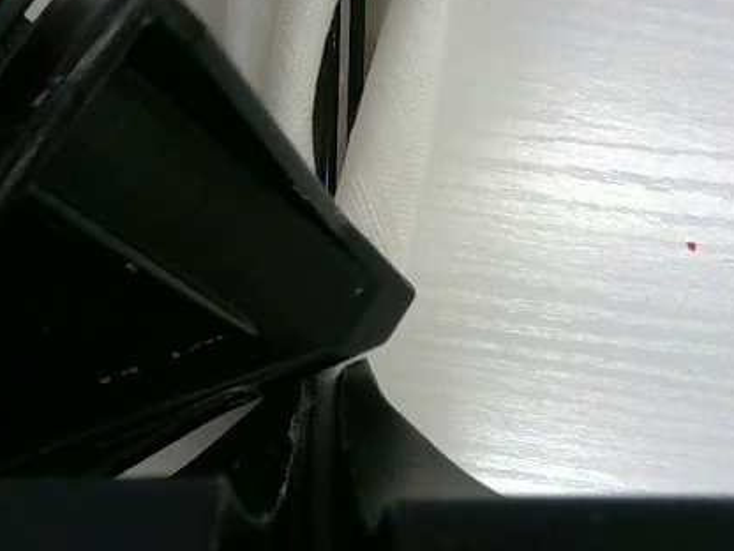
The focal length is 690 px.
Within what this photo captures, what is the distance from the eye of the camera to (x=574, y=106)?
0.15m

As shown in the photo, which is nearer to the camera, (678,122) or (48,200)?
(48,200)

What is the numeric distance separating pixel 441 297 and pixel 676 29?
7.9 cm

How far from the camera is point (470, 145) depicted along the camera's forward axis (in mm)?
155

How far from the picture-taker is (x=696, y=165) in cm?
15.6

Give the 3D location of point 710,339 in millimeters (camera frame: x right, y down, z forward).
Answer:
(76, 14, 157)

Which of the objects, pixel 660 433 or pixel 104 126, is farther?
pixel 660 433

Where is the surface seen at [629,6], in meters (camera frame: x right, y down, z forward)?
(0.058, -0.060, 0.155)

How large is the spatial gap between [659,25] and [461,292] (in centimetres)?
7.3

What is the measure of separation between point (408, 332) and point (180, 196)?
3.25 inches

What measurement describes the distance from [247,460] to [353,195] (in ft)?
0.19

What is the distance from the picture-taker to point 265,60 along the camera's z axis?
136 millimetres

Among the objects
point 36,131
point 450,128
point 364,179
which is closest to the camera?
point 36,131

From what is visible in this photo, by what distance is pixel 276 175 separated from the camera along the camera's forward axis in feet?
0.29

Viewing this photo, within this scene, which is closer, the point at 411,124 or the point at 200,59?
the point at 200,59

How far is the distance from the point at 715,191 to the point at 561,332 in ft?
0.15

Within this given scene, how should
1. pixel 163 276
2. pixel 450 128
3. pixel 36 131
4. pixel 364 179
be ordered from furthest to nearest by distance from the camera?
pixel 450 128, pixel 364 179, pixel 163 276, pixel 36 131

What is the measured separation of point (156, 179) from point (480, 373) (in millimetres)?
97

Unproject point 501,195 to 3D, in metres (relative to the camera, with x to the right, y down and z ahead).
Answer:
(0.030, -0.018, 0.155)

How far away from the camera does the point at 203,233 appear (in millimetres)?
88

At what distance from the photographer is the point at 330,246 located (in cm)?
10.5

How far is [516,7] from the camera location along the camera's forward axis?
154mm

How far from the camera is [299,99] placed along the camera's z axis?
0.432ft
